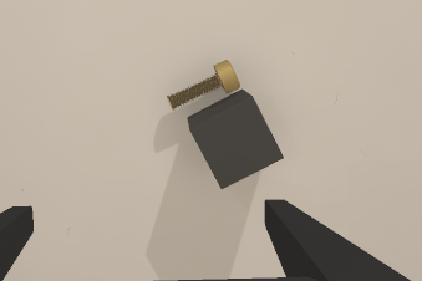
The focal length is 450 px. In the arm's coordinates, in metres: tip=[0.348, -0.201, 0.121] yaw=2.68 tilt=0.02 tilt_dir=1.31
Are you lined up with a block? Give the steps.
Block: pixel (234, 138)
Going straight down, the gripper lands at: (164, 110)
Offset right in the picture ≈ 0.047 m
Offset up in the picture ≈ -0.012 m
Picture right, in the arm's axes = (cos(yaw), sin(yaw)) = (cos(2.68), sin(2.68)) = (-0.895, 0.445)
Picture up, in the arm's axes = (-sin(yaw), cos(yaw)) = (-0.445, -0.895)
Move = offset right * picture right + offset up * picture up = 0.047 * (-0.895, 0.445) + (-0.012) * (-0.445, -0.895) = (-0.037, 0.032) m
Goal = tip + move = (0.348, -0.201) + (-0.037, 0.032) = (0.311, -0.169) m
Length of the move = sqrt((-0.037)^2 + 0.032^2) = 0.049 m
Lined up (within 0.02 m)? 0.049 >= 0.02, so no
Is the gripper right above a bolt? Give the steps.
Bolt: pixel (202, 87)
Going straight down, the gripper lands at: (164, 110)
Offset right in the picture ≈ 0.029 m
Offset up in the picture ≈ 0.019 m
Picture right, in the arm's axes = (cos(yaw), sin(yaw)) = (cos(2.68), sin(2.68)) = (-0.895, 0.445)
Picture up, in the arm's axes = (-sin(yaw), cos(yaw)) = (-0.445, -0.895)
Move = offset right * picture right + offset up * picture up = 0.029 * (-0.895, 0.445) + 0.019 * (-0.445, -0.895) = (-0.034, -0.004) m
Goal = tip + move = (0.348, -0.201) + (-0.034, -0.004) = (0.314, -0.205) m
Length of the move = sqrt((-0.034)^2 + (-0.004)^2) = 0.034 m
Lined up (within 0.02 m)? 0.034 >= 0.02, so no
